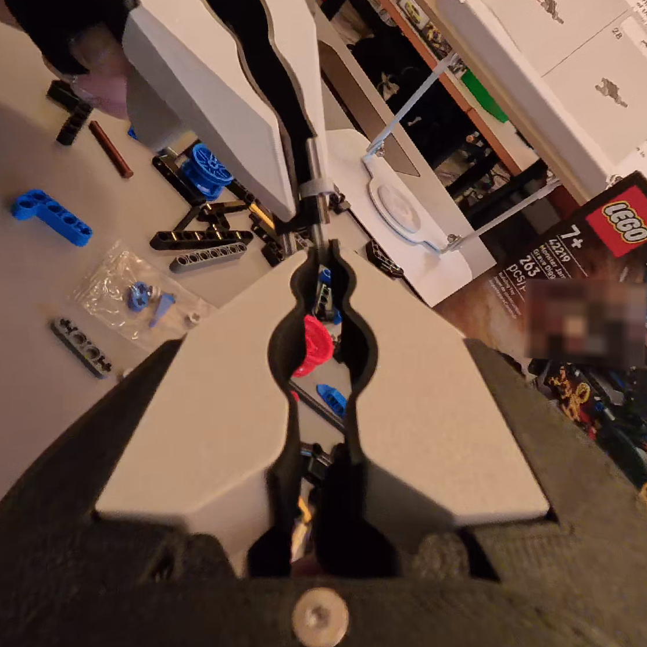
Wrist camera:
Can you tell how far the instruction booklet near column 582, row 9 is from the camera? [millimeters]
375
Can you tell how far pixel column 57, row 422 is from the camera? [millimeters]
177
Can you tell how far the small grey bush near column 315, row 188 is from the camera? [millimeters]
136
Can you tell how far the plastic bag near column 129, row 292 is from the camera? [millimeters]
226
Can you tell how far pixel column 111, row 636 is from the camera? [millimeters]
50
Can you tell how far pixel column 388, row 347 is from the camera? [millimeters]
94
